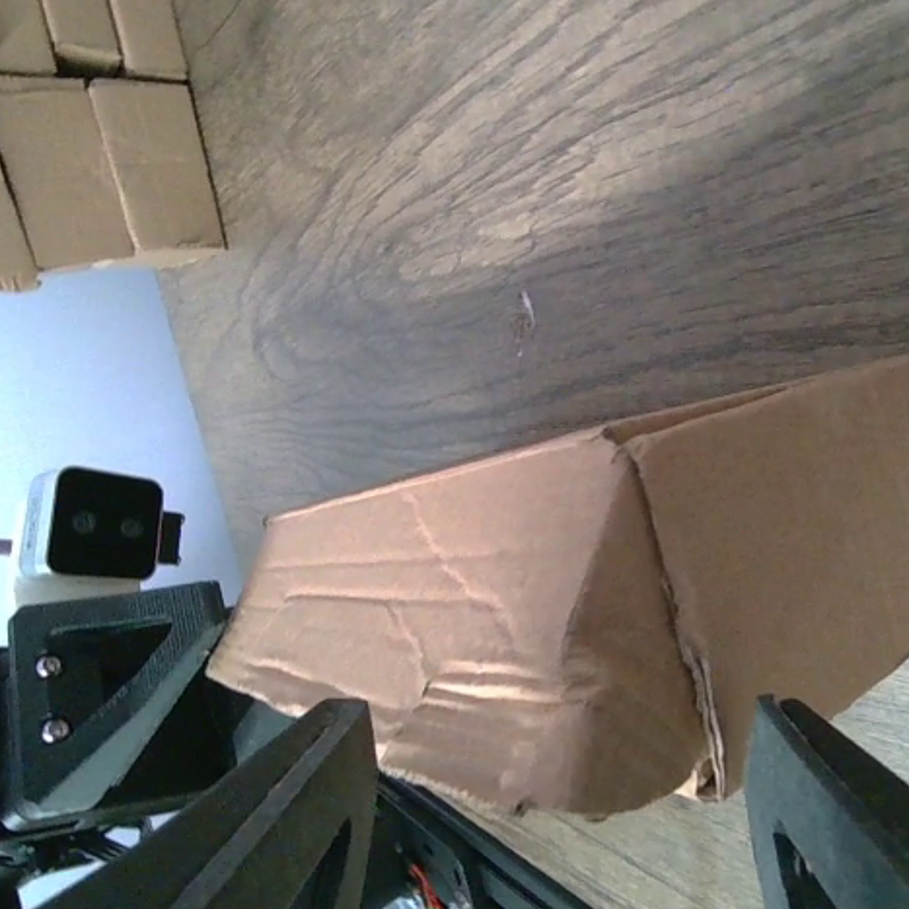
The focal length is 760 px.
The forward offset of the box near (563, 618) from the gripper's fingertips along the gripper's axis is 10 mm.
In the gripper's frame, the box near (563, 618) sits relative to its pointing line, up or down, at 11 mm up.
